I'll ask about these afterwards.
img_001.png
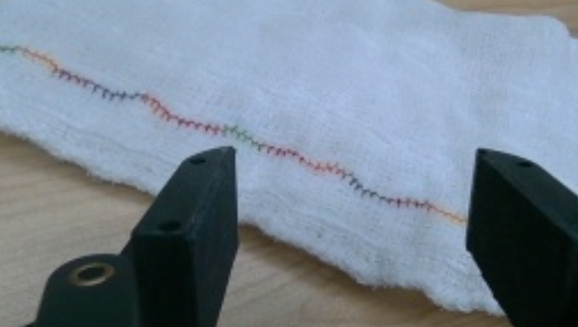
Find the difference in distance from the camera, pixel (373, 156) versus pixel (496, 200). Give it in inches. 2.9in
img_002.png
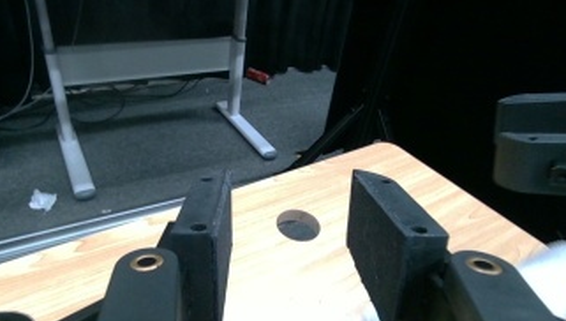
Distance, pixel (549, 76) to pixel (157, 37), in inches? 61.9in
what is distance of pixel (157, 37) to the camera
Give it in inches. 72.9in
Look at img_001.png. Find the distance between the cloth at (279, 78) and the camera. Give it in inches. 6.8in
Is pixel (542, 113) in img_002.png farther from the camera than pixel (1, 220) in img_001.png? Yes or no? Yes
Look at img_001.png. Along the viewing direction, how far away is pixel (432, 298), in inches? 5.4in
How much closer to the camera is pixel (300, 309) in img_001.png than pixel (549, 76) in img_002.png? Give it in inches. 37.2in
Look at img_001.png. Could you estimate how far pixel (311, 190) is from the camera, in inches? 5.9in
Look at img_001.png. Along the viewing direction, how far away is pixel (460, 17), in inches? 8.5in
